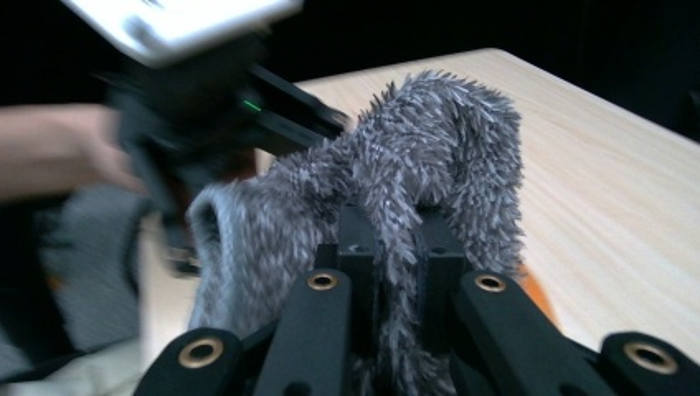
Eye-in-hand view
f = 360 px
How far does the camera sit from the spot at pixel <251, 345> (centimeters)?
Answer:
Maybe 6.4 cm.
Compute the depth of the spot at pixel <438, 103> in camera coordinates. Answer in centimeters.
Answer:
That's 9.6 cm.
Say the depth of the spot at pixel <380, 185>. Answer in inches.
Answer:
The camera is 3.4 in from the spot at pixel <380, 185>.
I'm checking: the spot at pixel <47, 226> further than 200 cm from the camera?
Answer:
No
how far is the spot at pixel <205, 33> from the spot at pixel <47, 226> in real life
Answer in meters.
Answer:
Around 1.548 m, point to point.
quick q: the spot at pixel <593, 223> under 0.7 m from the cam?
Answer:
Yes
